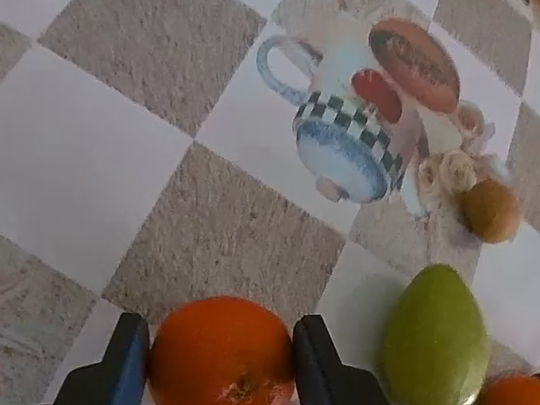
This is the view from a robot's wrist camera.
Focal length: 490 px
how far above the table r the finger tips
Roughly 21 mm.
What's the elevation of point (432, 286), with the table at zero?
Roughly 23 mm.
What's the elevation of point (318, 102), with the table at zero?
Roughly 0 mm.
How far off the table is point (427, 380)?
Roughly 27 mm.
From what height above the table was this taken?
Roughly 150 mm.
